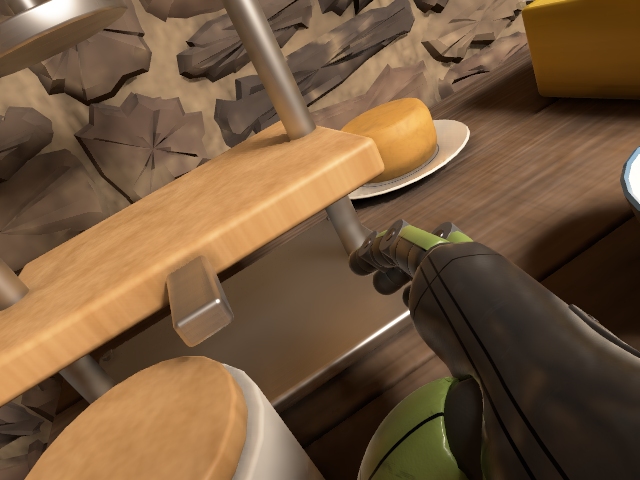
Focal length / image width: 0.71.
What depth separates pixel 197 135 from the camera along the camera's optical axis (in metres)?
0.583

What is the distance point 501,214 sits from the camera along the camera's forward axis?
0.369 meters

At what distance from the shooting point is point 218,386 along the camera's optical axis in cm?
19.0

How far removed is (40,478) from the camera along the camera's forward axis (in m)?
0.190

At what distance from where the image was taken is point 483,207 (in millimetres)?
389

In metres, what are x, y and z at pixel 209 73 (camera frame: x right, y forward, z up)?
(-0.136, 0.563, 0.205)

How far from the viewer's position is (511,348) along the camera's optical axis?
0.293 feet

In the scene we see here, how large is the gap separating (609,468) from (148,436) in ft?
0.550

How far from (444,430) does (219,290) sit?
0.139 meters

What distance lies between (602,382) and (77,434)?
21.2cm

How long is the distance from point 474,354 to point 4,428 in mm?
710

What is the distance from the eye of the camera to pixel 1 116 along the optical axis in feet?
1.661

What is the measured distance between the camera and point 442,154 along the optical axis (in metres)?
0.495

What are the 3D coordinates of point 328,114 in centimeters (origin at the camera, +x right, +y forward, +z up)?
(1.2, 63.2, 17.3)

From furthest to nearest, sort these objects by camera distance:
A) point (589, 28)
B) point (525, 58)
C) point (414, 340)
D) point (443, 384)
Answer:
point (525, 58), point (589, 28), point (414, 340), point (443, 384)

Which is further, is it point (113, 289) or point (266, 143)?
point (266, 143)

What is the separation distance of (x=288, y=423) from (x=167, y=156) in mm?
399

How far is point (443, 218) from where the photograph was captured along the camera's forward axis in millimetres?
402

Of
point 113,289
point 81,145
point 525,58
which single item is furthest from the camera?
point 525,58

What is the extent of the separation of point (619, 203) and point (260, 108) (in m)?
0.424

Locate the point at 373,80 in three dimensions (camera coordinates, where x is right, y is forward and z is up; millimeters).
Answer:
(76, 648, 225)

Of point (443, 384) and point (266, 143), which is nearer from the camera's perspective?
point (443, 384)

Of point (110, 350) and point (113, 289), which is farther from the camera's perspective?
point (110, 350)
